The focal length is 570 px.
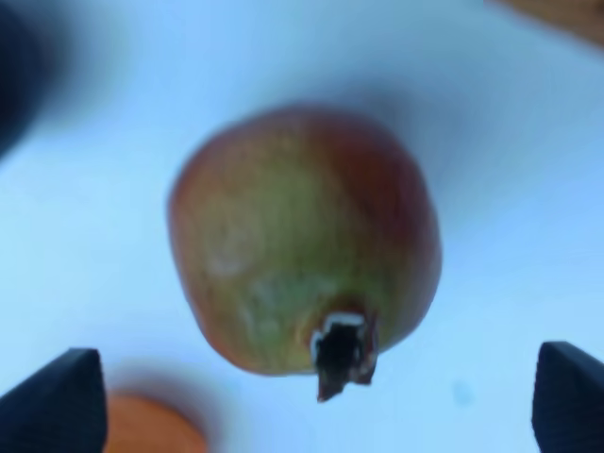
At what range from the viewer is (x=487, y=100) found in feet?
0.611

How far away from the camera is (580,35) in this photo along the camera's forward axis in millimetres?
176

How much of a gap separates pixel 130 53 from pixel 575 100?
146mm

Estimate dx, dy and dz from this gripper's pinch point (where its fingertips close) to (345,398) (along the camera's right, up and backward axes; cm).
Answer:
(1.4, -3.9, -11.6)

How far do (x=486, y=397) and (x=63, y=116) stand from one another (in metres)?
0.192

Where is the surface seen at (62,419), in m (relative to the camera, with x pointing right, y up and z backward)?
(-0.042, -0.033, -0.101)

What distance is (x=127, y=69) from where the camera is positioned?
0.631 feet

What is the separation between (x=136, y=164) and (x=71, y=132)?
0.081 ft

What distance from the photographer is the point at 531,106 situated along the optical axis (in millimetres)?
186

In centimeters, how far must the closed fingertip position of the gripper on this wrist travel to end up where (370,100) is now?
10.3

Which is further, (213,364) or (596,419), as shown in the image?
(213,364)

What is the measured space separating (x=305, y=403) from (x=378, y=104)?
126mm

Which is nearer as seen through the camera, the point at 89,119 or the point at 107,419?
the point at 107,419

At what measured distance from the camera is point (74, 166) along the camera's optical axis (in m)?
0.207

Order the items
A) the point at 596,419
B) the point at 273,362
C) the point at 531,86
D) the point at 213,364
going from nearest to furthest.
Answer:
the point at 596,419 → the point at 273,362 → the point at 531,86 → the point at 213,364

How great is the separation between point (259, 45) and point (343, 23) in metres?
0.028

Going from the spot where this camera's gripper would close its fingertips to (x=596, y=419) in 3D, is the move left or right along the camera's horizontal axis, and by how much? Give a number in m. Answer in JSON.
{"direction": "right", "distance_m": 0.045}

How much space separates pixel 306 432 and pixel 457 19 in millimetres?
172

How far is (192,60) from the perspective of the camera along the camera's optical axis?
190 mm

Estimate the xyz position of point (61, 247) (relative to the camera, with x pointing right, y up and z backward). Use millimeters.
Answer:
(-91, -7, -220)

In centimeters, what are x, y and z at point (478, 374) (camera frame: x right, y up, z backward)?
(7.0, -5.6, -22.5)

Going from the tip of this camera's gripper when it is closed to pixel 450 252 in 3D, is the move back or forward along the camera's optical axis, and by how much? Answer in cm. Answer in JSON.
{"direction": "forward", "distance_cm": 8.7}

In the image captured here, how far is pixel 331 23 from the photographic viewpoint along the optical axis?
0.596ft

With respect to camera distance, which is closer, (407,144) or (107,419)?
(107,419)

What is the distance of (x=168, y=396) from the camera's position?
0.242 m

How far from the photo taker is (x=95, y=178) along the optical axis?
208 mm

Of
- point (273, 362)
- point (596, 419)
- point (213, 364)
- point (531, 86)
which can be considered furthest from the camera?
point (213, 364)
